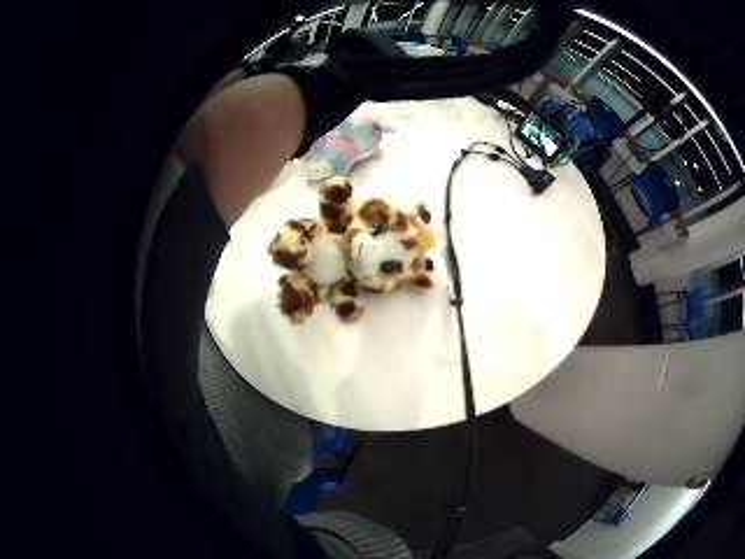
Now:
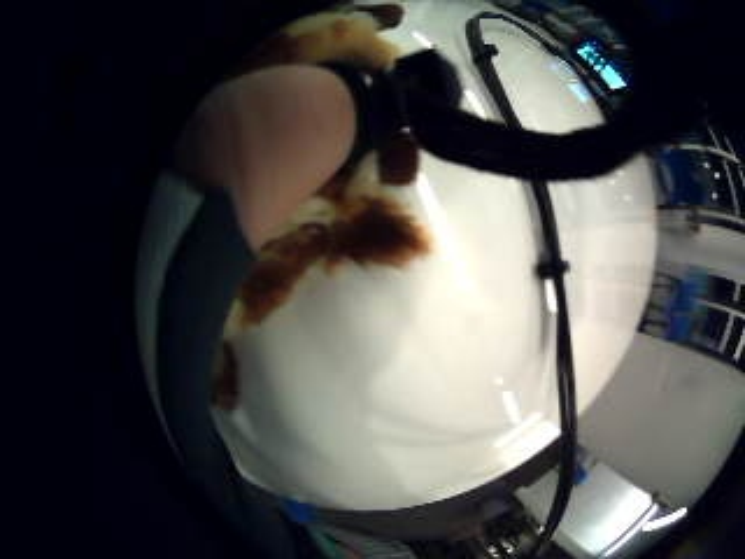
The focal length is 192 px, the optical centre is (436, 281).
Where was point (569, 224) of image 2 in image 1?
[502, 259]
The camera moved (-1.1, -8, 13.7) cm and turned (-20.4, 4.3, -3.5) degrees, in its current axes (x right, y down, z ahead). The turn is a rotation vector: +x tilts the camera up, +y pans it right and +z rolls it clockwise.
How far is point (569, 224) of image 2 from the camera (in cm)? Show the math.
In image 1: (502, 259)
Lens distortion: too large to triangulate
Depth ≈ 10.7 cm
